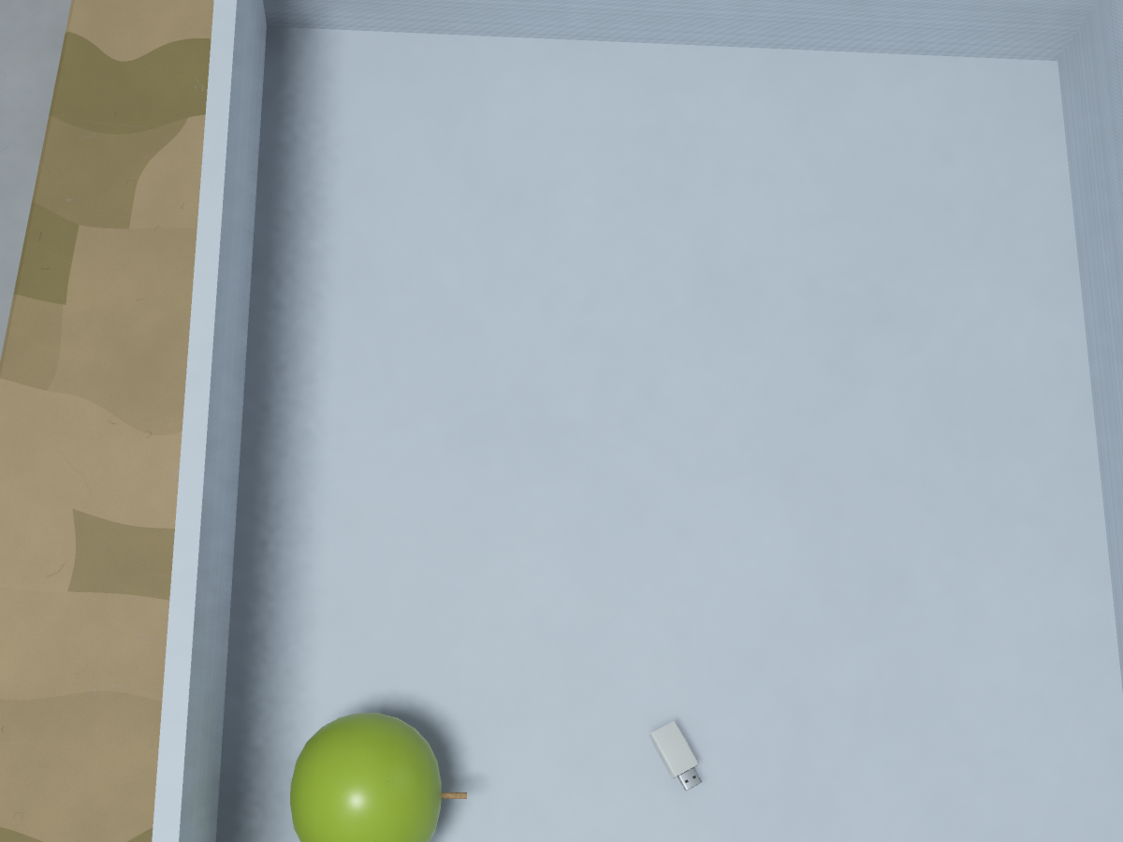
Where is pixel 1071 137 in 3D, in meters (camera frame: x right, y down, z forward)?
(0.243, -0.135, 0.849)

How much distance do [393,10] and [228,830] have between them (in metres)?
0.376

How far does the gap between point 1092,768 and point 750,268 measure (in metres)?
0.265

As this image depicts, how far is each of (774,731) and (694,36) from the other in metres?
0.330

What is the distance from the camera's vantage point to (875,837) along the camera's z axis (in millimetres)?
740

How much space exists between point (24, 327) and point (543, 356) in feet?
0.751

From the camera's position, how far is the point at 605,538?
0.772m

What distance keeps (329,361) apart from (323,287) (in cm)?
3.6

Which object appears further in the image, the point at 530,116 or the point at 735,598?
the point at 530,116

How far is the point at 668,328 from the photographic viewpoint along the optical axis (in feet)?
2.647

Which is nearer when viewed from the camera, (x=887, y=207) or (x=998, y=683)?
(x=998, y=683)

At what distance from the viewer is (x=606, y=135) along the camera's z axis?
2.744 ft

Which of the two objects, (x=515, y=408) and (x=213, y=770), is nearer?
(x=213, y=770)

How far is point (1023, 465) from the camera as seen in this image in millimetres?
799

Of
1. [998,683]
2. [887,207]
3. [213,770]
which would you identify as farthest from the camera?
[887,207]

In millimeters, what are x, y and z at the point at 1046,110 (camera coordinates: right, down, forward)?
(234, -150, 860)

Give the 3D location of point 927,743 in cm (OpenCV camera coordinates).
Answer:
(15.5, 13.6, 75.4)

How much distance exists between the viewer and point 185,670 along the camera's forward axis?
2.042ft

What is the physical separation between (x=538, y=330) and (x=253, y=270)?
0.131 metres

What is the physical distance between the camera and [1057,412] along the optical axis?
2.654 feet

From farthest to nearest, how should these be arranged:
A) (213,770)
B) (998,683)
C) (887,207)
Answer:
(887,207)
(998,683)
(213,770)

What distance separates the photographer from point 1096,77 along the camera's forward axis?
0.819 m

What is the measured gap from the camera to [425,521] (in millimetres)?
768
